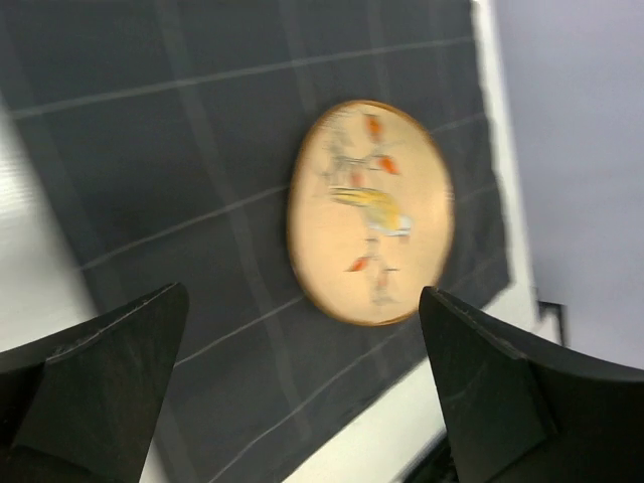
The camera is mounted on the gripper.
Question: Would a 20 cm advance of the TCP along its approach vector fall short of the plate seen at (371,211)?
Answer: nope

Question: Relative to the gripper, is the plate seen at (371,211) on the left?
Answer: nope

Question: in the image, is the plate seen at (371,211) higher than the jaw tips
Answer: yep

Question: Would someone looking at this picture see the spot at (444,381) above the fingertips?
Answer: nope

